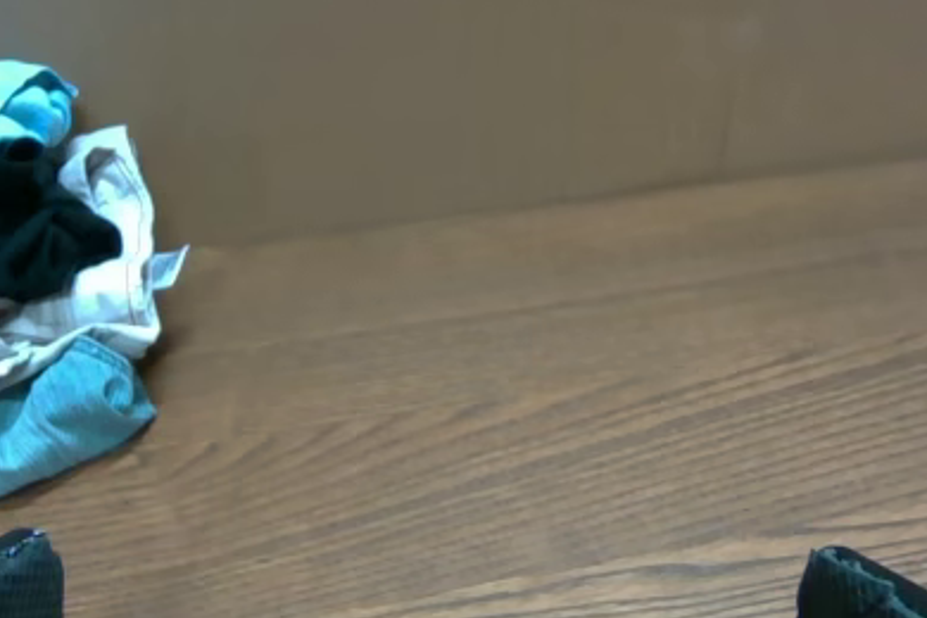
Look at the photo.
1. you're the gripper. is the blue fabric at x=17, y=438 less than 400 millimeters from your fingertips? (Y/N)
Y
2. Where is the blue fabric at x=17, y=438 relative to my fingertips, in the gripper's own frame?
left 193 millimeters, then down 141 millimeters, then forward 220 millimeters
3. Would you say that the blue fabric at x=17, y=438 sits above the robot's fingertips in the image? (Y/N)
Y
